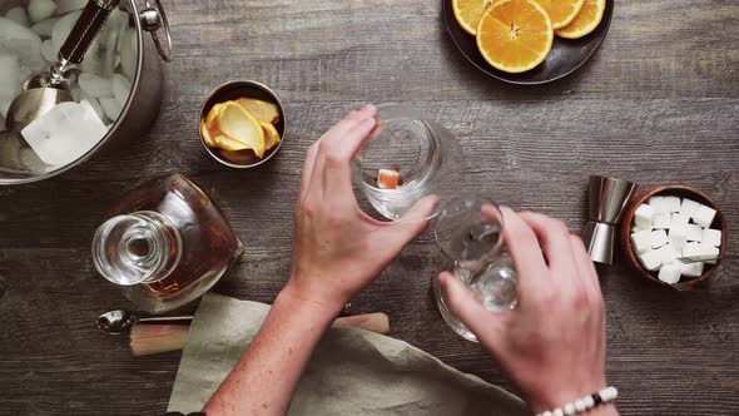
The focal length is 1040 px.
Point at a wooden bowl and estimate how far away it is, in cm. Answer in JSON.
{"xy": [671, 193], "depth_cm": 100.8}
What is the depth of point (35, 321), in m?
1.042
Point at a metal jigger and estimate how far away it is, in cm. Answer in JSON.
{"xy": [605, 216], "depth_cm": 100.8}
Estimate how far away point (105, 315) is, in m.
1.020
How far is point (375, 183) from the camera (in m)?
0.966
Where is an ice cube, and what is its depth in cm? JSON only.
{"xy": [64, 133], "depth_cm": 96.0}
